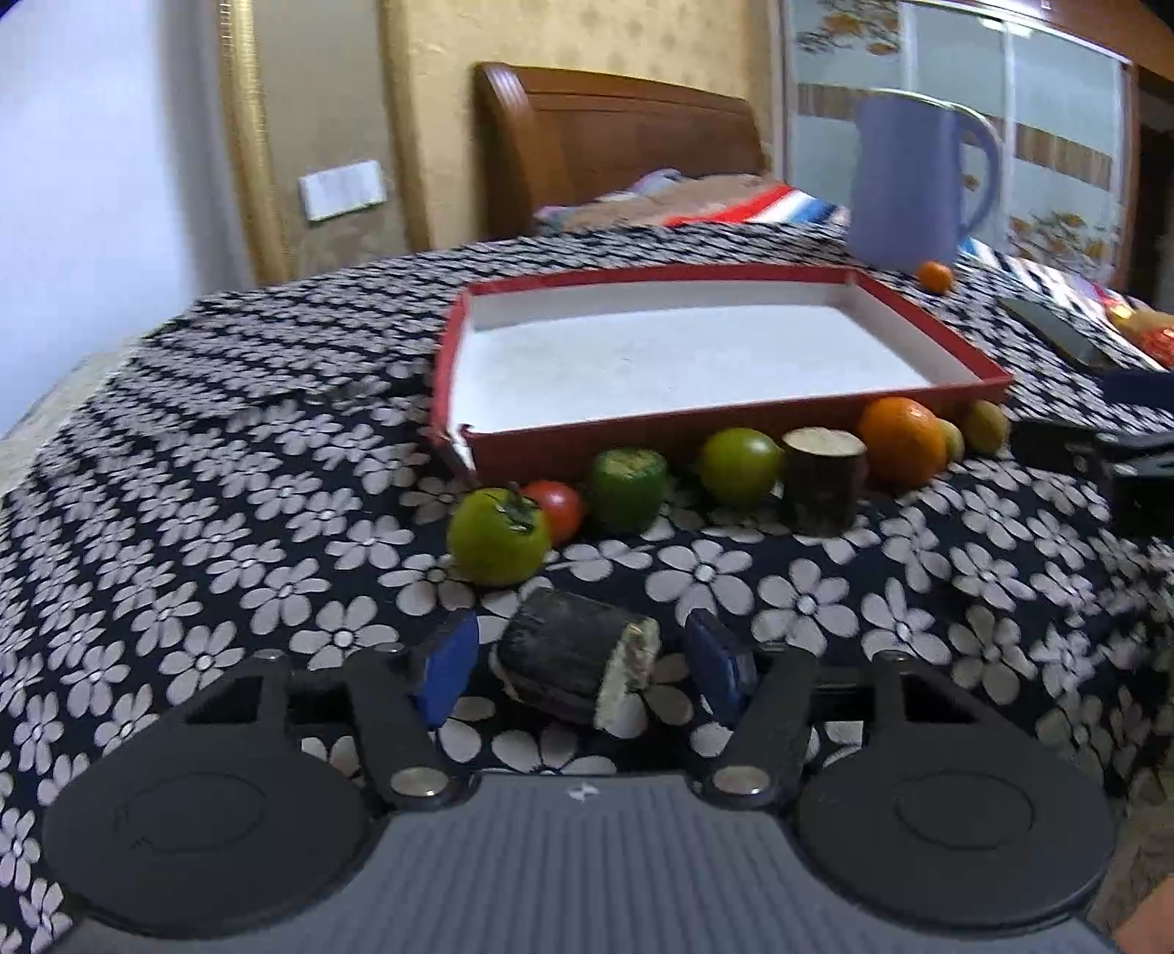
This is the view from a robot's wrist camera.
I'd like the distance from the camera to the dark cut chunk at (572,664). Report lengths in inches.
5 in

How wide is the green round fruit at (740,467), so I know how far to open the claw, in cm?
3 cm

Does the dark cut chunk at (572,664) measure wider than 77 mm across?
no

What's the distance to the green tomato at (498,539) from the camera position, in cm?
18 cm

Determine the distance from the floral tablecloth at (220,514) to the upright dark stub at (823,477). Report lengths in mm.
280 mm

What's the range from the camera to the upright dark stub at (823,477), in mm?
191 mm

